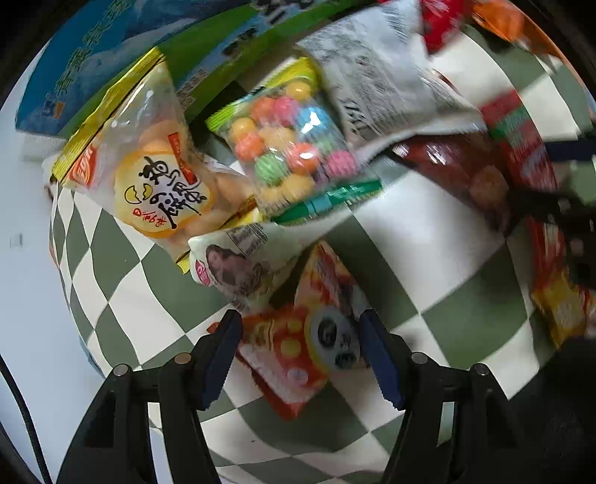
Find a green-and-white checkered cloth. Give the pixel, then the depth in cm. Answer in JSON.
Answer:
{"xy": [409, 238], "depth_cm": 13.5}

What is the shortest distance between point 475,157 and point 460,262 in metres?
0.071

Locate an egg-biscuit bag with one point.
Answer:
[148, 178]

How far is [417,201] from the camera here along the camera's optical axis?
0.435ft

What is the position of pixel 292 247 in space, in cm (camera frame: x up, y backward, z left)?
(0.4, -14.8, 0.8)

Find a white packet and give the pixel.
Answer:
[379,86]

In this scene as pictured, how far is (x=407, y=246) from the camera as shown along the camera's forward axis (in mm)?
137

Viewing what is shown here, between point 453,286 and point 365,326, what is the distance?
7.6cm

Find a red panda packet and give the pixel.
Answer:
(298, 350)

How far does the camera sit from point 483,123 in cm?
9.0

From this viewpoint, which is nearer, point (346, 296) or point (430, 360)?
point (430, 360)

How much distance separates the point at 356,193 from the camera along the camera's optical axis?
135mm

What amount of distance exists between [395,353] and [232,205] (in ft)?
0.408

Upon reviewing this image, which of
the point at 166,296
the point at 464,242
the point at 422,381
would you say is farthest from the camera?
the point at 166,296

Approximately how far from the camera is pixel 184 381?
0.061 metres

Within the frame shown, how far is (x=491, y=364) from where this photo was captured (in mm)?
129

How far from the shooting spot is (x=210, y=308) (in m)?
0.162

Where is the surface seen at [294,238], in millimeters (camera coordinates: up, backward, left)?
(10, -148, 7)

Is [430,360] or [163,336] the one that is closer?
[430,360]

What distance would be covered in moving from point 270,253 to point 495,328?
0.177 meters

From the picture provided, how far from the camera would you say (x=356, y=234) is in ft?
0.475
